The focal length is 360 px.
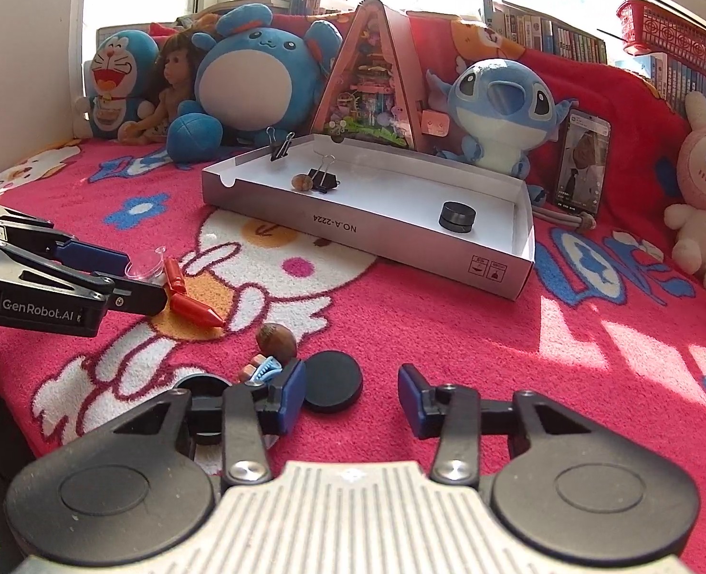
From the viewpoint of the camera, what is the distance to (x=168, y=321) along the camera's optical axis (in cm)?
19.6

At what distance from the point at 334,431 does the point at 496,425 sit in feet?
0.289

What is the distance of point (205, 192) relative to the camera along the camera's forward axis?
0.318 m

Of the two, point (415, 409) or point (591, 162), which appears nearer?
point (415, 409)

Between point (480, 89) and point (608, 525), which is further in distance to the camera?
point (480, 89)

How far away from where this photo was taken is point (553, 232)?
1.174ft

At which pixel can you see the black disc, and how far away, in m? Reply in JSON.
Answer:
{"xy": [332, 381], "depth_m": 0.171}

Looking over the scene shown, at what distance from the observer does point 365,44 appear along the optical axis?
407mm

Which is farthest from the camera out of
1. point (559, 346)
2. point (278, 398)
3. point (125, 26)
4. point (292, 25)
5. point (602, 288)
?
point (125, 26)

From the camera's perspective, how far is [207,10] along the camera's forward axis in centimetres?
50.1

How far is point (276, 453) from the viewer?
0.142 metres

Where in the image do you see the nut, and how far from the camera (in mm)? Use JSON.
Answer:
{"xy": [276, 342], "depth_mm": 177}

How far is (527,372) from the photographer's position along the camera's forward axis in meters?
0.191

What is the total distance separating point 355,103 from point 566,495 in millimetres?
516

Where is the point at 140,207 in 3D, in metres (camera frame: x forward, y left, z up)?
(0.316, 0.221, 0.082)

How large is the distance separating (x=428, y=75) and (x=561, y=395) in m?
0.479

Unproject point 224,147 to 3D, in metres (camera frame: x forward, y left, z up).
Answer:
(0.498, 0.199, 0.216)

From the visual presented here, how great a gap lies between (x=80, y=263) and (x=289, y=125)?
0.396 meters

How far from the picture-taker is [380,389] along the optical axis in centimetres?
17.8
